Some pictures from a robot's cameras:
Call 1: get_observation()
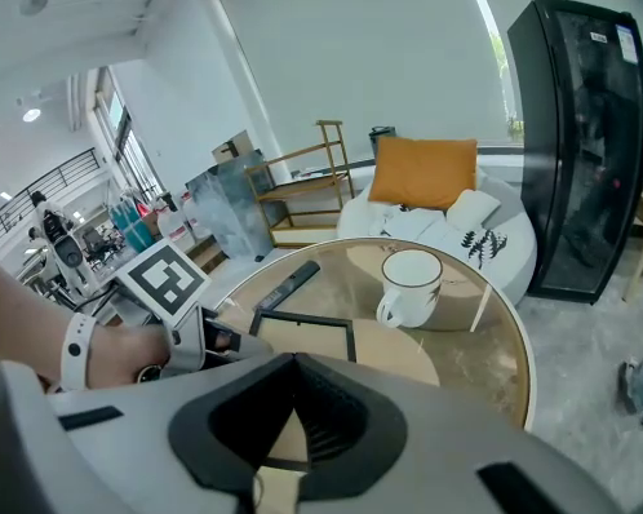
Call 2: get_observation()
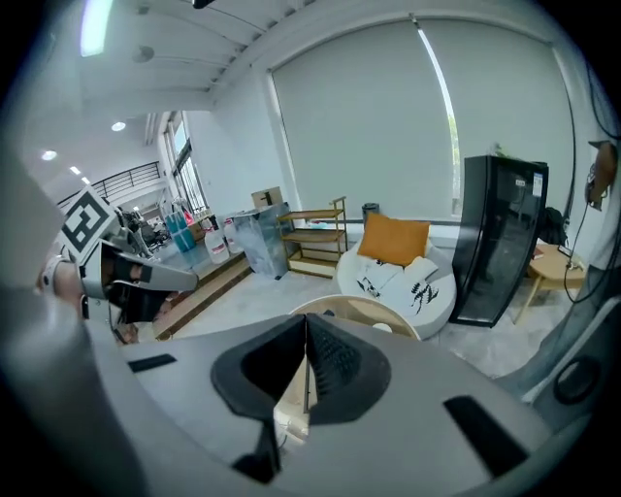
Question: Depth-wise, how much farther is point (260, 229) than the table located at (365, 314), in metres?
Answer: 0.802

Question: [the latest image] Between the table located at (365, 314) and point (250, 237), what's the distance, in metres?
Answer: 1.399

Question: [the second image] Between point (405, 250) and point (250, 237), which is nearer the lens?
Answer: point (405, 250)

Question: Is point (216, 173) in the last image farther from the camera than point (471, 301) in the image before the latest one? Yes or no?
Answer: Yes

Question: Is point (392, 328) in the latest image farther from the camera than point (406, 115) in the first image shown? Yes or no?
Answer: No

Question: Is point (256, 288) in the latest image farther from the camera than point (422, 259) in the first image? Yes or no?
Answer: Yes

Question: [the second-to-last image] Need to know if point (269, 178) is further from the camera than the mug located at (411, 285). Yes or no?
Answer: Yes

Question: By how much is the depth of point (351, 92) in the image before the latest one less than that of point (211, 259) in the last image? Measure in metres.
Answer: 0.918

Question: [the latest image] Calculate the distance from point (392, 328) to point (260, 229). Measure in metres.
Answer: 1.355

